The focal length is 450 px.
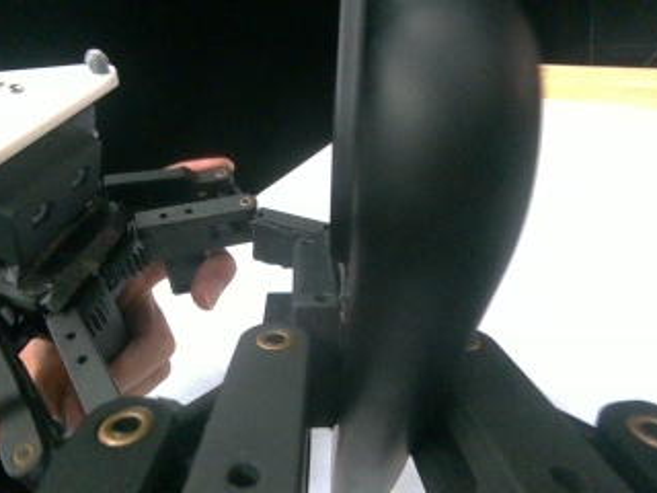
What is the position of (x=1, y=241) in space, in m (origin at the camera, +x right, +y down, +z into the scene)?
(-0.097, -0.002, 0.124)

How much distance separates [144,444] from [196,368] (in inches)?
12.02

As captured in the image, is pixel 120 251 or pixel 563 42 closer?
pixel 120 251

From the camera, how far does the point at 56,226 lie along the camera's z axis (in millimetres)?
142

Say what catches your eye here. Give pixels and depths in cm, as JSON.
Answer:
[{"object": "case", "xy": [432, 224], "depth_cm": 4.0}]

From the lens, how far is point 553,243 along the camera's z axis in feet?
0.995

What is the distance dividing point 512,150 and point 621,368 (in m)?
0.241

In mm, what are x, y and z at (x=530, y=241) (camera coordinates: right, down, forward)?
(136, -3, 312)

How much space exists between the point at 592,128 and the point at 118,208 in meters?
0.373

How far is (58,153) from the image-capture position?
0.420ft

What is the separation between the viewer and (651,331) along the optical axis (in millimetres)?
237

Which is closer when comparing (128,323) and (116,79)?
(116,79)

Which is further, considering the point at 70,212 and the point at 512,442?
the point at 70,212

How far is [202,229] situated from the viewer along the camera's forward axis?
0.570ft

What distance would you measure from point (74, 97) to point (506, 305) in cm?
25.3

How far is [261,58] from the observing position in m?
1.054

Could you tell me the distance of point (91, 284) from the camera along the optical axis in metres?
0.147

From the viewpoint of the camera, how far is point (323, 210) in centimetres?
43.6
